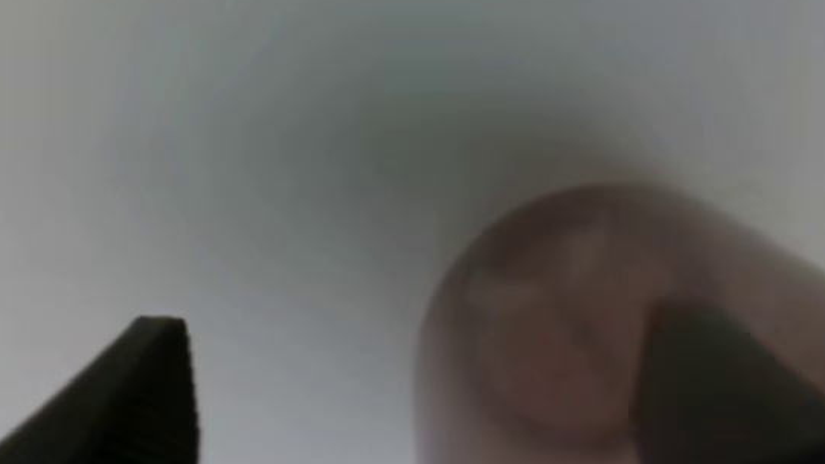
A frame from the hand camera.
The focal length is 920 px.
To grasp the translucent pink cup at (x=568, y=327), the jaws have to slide right.
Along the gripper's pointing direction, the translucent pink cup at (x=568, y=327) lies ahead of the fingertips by 3.3 cm.
